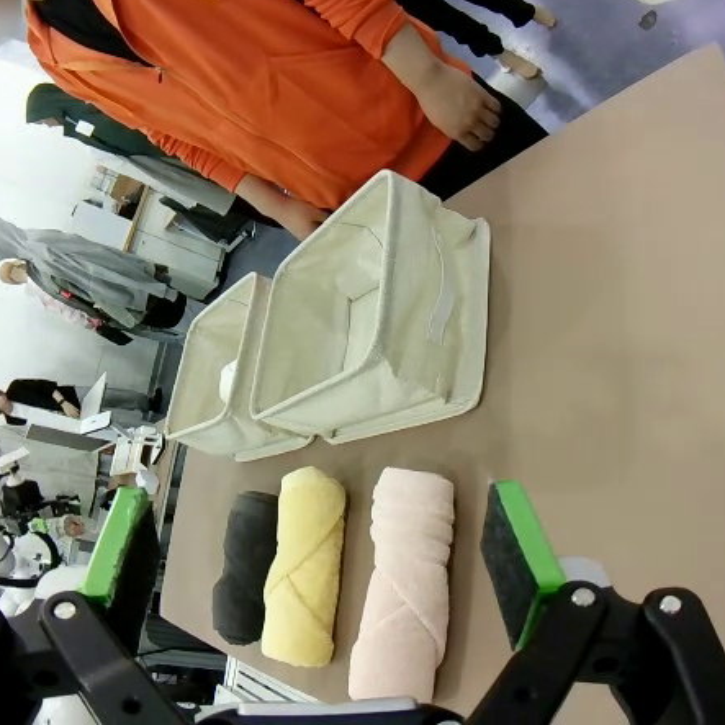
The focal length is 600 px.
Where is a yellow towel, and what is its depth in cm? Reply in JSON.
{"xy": [310, 529], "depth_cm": 63.3}
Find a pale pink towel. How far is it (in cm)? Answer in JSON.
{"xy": [398, 650], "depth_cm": 44.7}
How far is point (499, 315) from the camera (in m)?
0.560
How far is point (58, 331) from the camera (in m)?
4.725
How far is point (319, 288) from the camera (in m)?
0.794
